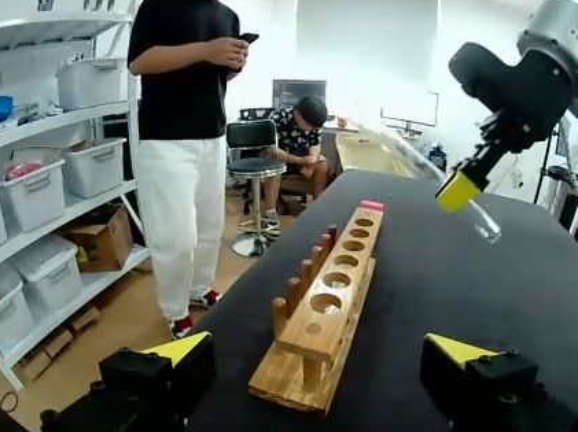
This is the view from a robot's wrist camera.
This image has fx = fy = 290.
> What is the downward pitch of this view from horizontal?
23 deg
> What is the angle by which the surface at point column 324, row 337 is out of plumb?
87 deg
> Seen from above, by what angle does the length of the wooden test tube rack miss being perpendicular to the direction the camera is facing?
65 deg
